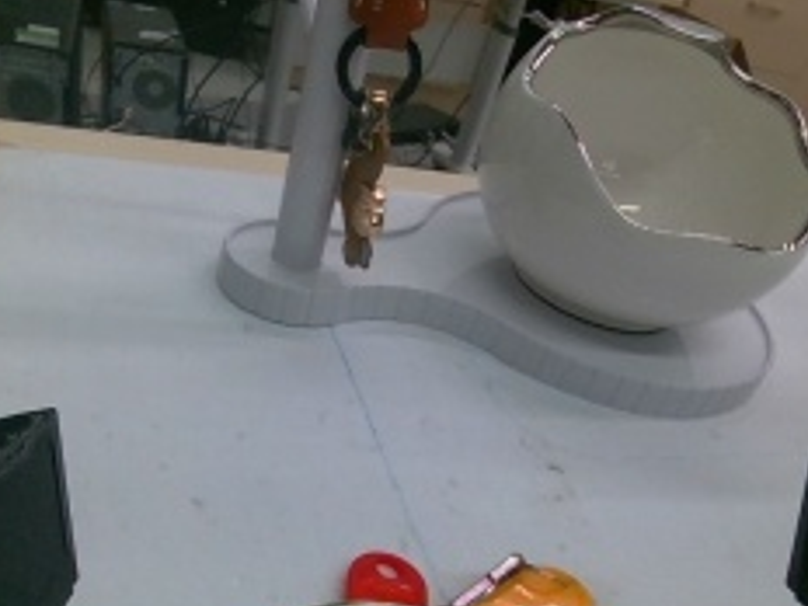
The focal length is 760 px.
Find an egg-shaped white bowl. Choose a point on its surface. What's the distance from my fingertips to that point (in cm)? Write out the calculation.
Where the fingertips would meet: at (420, 450), depth ≈ 11.4 cm
Egg-shaped white bowl: at (656, 182), depth ≈ 35.4 cm
Forward = object depth − fingertip depth = 35.4 − 11.4 = 24.0 cm
Right of the fingertips ≈ 13.2 cm
Down from the fingertips ≈ -11.0 cm
Straight-line distance = √(forward² + right² + down²) = √(24.0² + 13.2² + (-11.0)²) = 29.5 cm
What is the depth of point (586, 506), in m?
0.247
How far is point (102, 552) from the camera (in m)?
0.192
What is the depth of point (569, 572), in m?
0.223
